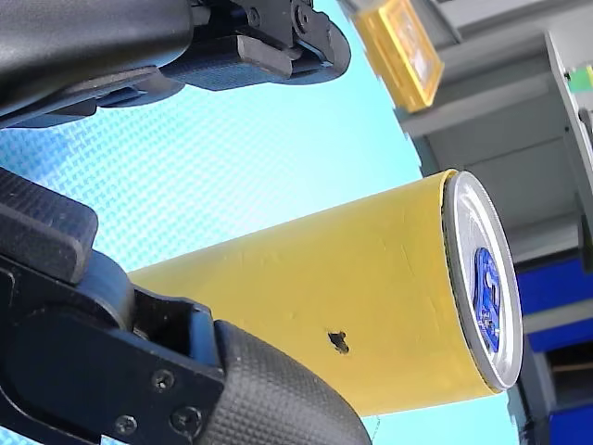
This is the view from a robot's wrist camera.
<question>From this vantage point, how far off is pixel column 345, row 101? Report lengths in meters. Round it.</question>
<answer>0.44</answer>
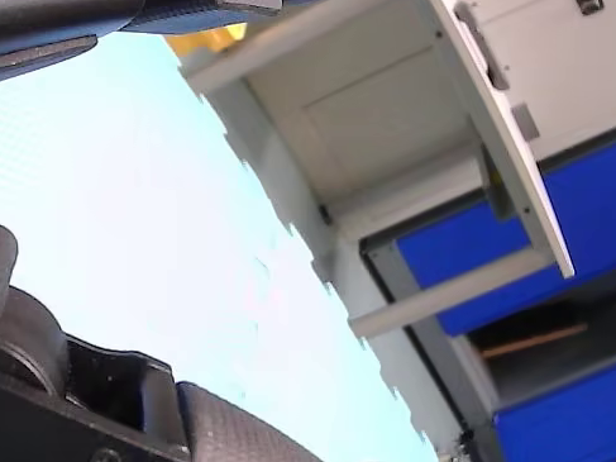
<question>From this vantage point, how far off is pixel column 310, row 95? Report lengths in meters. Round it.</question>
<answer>2.61</answer>
